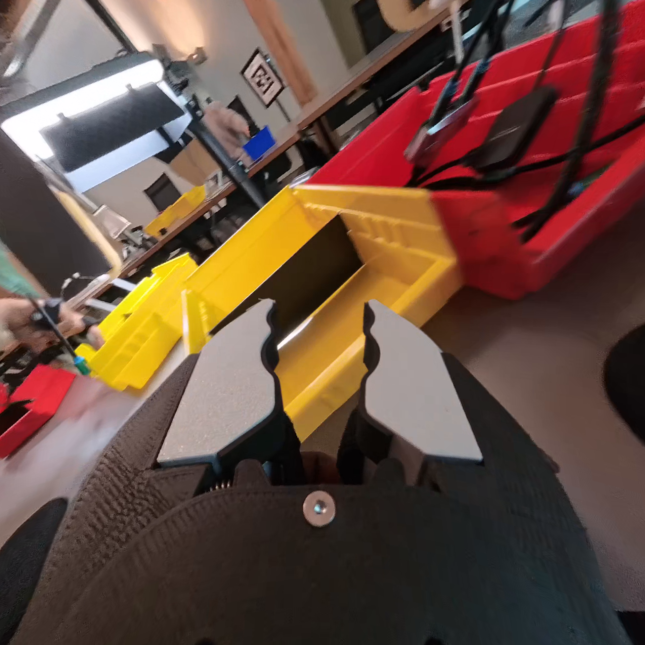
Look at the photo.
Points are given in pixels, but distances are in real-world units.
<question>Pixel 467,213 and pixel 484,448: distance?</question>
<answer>~6.0 inches</answer>
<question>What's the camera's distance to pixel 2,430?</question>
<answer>It's 28.8 inches away.</answer>
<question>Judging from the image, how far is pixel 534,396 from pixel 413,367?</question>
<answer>Approximately 5.3 inches.</answer>
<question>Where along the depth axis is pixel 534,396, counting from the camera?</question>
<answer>Maybe 6.5 inches.</answer>
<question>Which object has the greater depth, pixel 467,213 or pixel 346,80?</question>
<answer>My answer is pixel 346,80.</answer>
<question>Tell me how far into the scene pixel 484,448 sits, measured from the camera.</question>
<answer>I'd estimate 2.5 inches.</answer>
